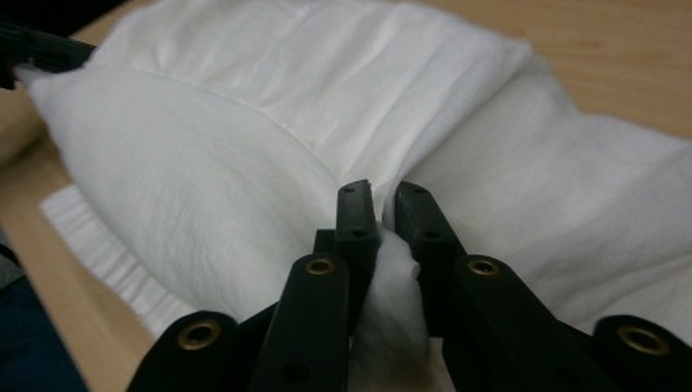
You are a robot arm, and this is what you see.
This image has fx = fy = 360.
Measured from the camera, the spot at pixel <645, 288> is 160 mm away.
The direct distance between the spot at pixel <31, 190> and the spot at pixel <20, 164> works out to 50 mm.
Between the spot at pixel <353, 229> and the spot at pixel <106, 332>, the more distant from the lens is the spot at pixel <106, 332>.
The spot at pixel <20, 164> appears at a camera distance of 332 mm.
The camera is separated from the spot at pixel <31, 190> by 305 mm.
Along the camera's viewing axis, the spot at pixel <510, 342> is 53 mm out.
